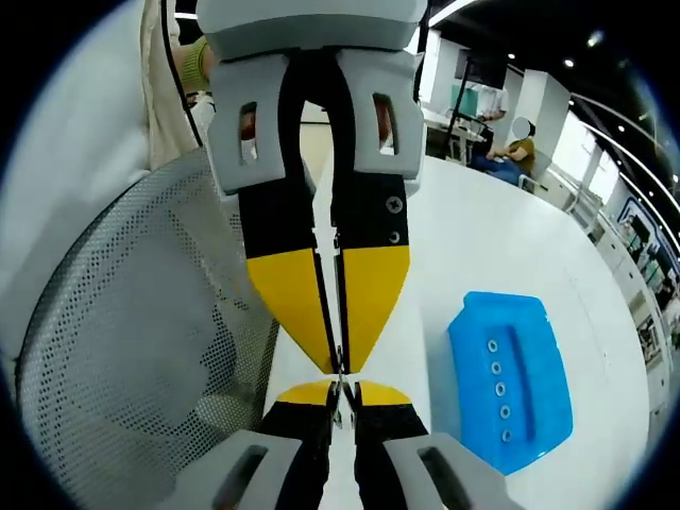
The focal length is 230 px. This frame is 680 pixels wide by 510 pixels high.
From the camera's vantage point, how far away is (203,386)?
0.16 m

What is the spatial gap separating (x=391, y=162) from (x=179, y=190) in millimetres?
185

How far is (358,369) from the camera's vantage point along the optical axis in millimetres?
74

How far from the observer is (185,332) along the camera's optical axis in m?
0.17

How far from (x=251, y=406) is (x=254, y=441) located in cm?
16.7

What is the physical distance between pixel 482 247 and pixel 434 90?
4.23m

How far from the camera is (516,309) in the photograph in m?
0.20

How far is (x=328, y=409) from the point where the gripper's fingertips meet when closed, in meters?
0.05

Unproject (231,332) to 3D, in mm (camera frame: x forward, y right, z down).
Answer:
(208, -117, 63)

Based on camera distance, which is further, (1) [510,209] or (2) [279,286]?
(1) [510,209]

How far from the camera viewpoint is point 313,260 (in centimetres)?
6.4

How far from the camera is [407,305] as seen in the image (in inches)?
9.07

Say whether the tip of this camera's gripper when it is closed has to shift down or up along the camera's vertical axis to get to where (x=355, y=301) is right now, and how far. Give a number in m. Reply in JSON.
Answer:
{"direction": "up", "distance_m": 0.053}

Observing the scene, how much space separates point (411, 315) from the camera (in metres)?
0.22

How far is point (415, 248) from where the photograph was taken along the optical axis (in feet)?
0.97

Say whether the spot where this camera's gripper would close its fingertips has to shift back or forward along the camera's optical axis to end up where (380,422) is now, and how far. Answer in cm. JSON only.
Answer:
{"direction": "back", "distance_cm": 6.3}

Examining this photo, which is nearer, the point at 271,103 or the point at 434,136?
the point at 271,103

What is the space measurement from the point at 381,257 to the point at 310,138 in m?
3.45

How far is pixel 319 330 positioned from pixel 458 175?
2.115ft

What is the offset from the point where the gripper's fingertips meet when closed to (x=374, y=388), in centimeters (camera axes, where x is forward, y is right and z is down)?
(-3.9, 0.9, -1.2)

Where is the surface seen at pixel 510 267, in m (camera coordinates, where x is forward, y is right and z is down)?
(0.295, 0.276, -0.007)

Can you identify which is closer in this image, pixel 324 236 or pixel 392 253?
pixel 392 253

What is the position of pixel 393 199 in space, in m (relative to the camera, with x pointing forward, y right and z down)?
(0.064, 0.015, -0.022)

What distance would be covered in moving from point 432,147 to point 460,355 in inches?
104.25

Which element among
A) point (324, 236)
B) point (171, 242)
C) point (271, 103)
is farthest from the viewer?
point (324, 236)

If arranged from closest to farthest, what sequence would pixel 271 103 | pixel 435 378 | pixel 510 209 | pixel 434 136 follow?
pixel 271 103 → pixel 435 378 → pixel 510 209 → pixel 434 136

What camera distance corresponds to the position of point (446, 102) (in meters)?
2.80
